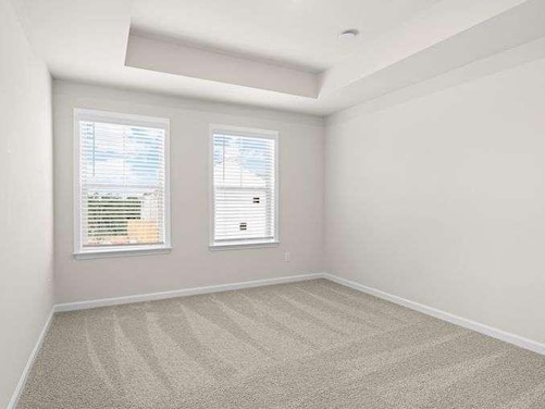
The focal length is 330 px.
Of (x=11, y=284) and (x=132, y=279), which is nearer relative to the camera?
(x=11, y=284)

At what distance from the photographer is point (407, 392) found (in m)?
2.08

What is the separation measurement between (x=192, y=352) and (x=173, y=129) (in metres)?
2.52

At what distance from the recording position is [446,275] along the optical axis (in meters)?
3.37

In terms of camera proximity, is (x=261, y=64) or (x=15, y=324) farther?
(x=261, y=64)

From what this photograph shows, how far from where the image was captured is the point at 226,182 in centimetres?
426

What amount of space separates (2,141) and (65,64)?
1693mm

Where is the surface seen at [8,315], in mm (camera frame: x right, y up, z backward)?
(-1449, -611, -1685)

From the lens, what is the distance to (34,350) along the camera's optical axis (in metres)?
2.30

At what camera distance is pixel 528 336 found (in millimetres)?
2768

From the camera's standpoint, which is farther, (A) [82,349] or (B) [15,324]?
(A) [82,349]

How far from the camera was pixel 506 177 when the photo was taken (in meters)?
2.89

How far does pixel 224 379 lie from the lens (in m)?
2.15

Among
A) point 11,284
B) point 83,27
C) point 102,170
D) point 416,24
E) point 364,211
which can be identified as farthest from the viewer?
point 364,211

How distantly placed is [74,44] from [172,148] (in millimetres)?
1499

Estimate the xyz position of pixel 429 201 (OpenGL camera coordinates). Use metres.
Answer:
(1.63, 0.03, -3.52)

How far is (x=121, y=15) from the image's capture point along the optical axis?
221cm

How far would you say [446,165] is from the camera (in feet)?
11.0

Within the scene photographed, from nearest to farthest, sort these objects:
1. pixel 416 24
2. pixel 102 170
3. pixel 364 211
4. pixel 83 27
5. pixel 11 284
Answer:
pixel 11 284 < pixel 83 27 < pixel 416 24 < pixel 102 170 < pixel 364 211

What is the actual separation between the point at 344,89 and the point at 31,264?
136 inches

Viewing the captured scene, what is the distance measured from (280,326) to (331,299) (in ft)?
3.51

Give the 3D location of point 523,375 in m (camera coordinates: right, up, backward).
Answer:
(1.69, -1.16, -2.32)

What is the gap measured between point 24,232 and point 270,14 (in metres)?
2.49
